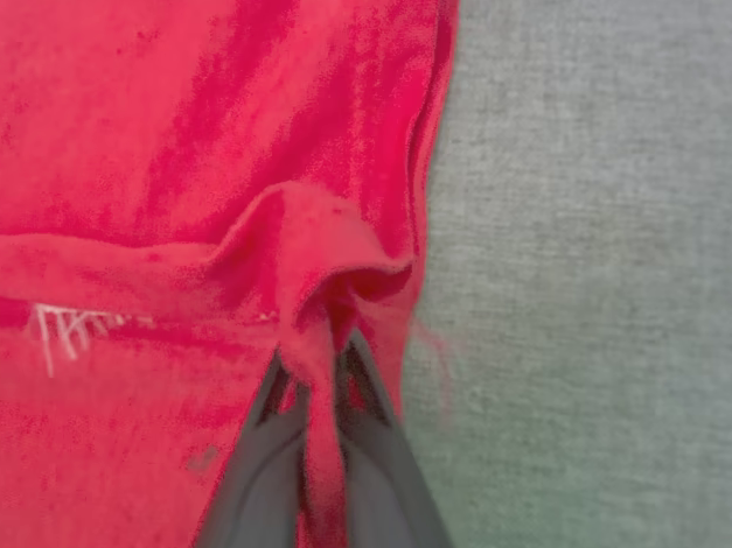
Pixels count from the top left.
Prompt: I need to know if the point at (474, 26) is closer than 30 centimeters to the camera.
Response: yep

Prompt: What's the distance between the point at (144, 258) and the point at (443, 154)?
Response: Around 6.8 centimeters.

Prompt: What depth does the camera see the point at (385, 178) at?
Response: The point at (385, 178) sits about 12.3 centimeters away.

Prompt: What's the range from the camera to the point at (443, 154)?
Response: Around 12.7 centimeters.

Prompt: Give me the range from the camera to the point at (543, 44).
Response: Around 13.4 centimeters.

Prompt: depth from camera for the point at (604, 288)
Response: 12.0 centimeters, roughly.

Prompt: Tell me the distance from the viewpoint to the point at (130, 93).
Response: The depth is 13.3 centimeters.

